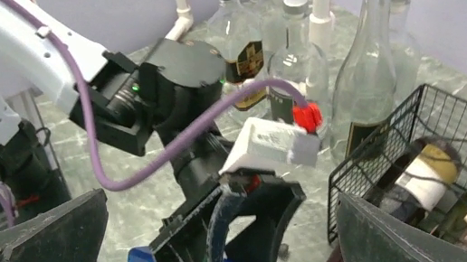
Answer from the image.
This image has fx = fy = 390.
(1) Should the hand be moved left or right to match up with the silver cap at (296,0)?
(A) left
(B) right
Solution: (B) right
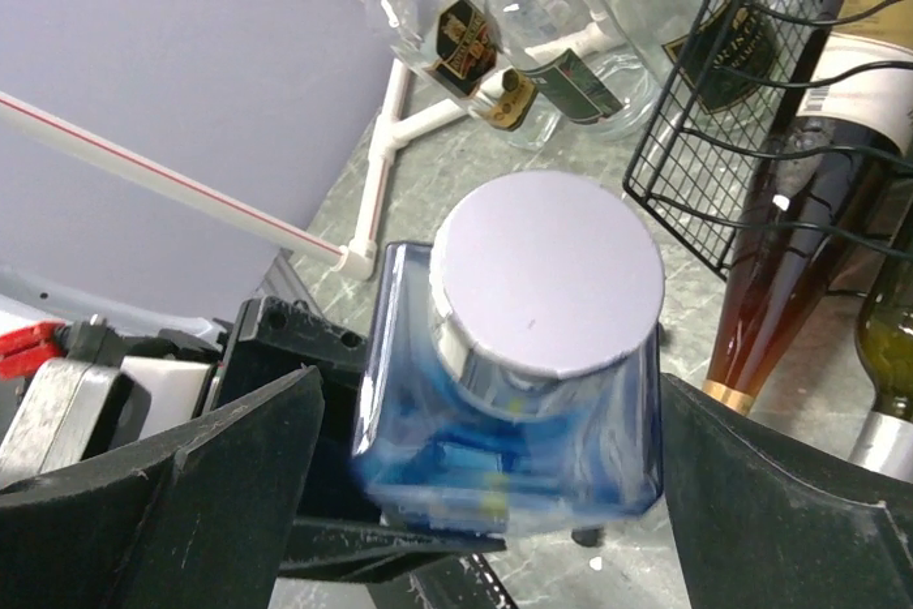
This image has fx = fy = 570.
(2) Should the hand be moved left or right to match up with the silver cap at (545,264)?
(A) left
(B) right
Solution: (B) right
